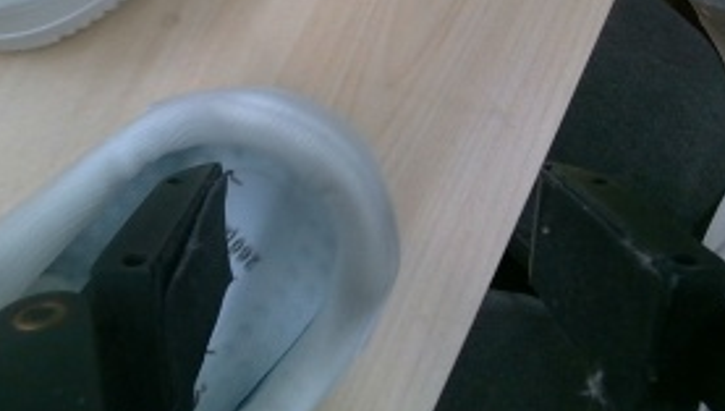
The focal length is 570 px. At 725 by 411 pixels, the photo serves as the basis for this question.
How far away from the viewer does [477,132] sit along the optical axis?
0.225 metres

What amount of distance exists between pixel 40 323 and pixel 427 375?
17.8cm

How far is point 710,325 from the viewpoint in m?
0.073

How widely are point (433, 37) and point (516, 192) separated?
0.070m

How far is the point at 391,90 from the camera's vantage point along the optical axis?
21.5 centimetres

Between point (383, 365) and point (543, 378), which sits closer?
point (383, 365)

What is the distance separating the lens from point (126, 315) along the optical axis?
0.071 meters

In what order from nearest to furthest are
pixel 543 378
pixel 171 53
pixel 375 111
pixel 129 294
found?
pixel 129 294, pixel 171 53, pixel 375 111, pixel 543 378

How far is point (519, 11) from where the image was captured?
22.8 cm

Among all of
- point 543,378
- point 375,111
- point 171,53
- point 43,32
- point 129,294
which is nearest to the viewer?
point 129,294

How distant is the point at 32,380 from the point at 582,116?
334 millimetres

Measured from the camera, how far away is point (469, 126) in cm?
22.4

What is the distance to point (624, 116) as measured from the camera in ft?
1.132

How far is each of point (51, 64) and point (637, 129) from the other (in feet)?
1.036

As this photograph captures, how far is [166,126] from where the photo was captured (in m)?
0.164

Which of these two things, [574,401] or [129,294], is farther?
[574,401]

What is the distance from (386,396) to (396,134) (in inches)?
3.88

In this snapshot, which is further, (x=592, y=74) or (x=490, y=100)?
(x=592, y=74)

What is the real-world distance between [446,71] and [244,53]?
0.255 feet

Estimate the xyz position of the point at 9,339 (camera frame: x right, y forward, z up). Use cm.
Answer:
(-4.0, 6.2, -1.5)

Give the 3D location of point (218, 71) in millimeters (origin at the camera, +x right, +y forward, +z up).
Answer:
(-52, 198, 48)

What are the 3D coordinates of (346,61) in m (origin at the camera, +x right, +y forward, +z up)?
(-0.006, 0.210, 0.054)

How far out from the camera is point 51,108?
0.184 meters
